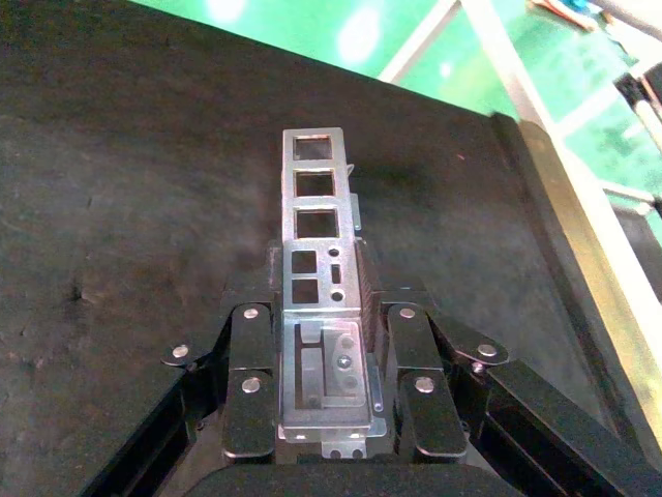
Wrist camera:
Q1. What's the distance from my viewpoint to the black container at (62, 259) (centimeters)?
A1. ~16.2 cm

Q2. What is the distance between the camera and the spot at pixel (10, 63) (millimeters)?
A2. ~183 mm

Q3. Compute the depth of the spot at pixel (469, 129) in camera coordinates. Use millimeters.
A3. ~349 mm

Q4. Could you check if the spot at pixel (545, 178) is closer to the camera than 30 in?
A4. yes

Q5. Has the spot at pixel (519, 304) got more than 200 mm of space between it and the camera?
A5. yes

